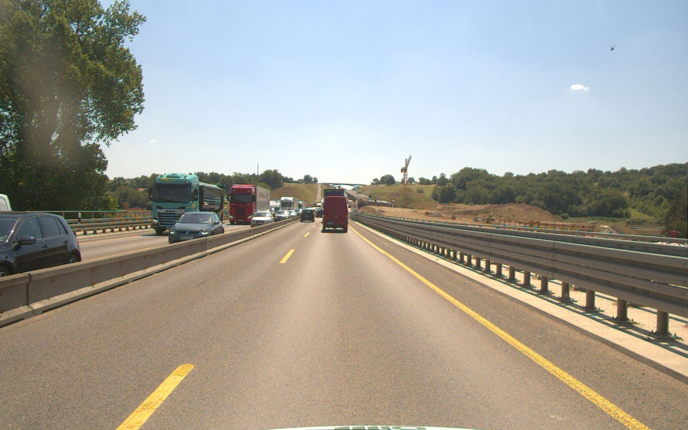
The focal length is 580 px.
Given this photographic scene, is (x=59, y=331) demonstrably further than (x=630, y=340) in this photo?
Yes

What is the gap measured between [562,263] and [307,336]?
4.94m

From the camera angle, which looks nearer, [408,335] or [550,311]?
[408,335]

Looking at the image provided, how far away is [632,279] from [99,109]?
53.7m

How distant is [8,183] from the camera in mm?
53117

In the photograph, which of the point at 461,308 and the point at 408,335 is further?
the point at 461,308

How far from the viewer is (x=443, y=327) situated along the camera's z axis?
26.1ft

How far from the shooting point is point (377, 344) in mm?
6685

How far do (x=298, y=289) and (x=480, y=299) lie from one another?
356 centimetres

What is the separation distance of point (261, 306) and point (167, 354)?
3210 mm

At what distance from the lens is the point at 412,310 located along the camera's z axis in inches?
365

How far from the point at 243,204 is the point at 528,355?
55.5m

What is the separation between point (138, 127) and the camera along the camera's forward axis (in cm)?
5575

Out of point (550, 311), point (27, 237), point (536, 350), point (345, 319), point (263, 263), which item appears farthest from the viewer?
point (263, 263)

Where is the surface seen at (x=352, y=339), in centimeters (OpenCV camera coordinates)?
(3, 151, 719)

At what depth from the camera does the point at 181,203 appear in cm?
3563

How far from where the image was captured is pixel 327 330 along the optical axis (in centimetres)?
753

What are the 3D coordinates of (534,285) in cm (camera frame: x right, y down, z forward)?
(385, 147, 1207)

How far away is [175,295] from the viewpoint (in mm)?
10597

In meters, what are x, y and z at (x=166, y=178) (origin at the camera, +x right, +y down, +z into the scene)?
(-11.42, -1.94, 36.00)

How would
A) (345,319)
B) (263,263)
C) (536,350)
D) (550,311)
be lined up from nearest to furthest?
(536,350)
(345,319)
(550,311)
(263,263)

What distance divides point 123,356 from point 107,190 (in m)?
53.0

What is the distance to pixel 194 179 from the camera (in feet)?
120
